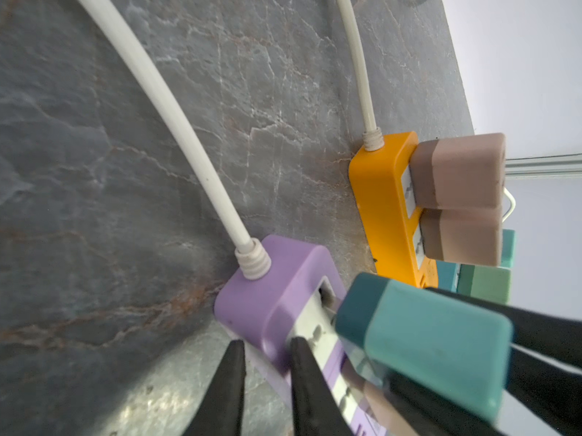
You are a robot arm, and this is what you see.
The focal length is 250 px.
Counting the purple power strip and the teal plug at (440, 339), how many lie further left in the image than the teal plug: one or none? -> one
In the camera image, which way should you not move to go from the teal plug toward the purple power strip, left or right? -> right
